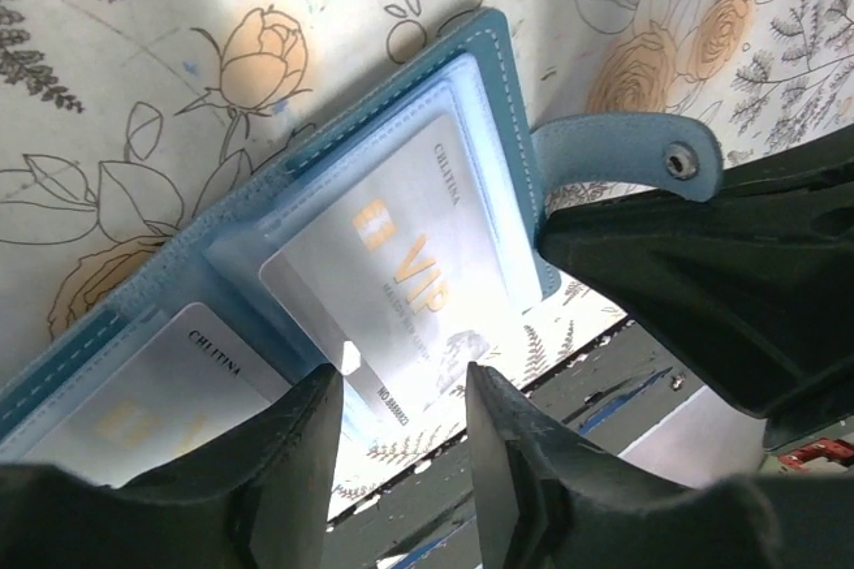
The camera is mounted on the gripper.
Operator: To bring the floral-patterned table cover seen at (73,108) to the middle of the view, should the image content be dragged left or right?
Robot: right
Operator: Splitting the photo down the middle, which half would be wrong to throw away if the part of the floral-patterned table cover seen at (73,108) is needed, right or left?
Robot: left
